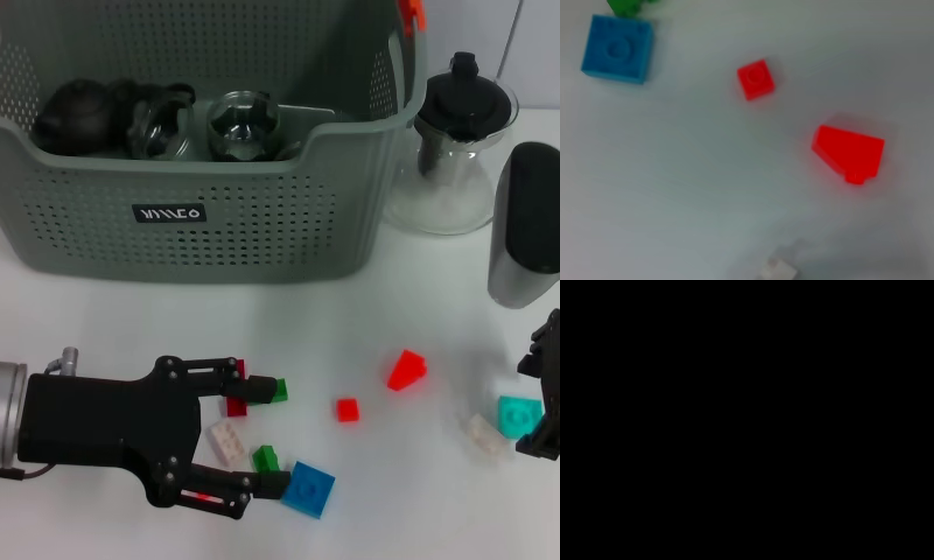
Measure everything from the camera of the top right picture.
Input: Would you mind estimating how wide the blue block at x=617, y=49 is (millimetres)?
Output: 34 mm
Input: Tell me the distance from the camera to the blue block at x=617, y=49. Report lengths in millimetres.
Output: 219 mm
